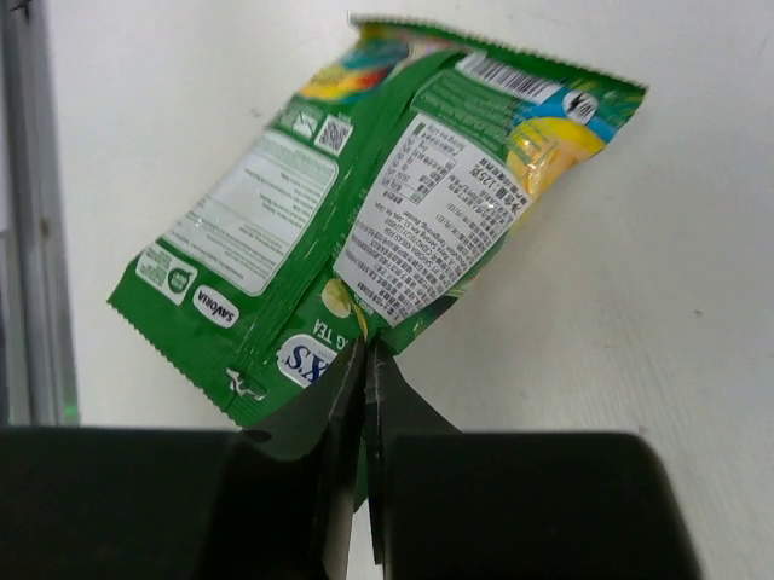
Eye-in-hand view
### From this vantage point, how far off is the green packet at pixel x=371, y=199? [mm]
160 mm

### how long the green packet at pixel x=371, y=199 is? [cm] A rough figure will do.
17 cm

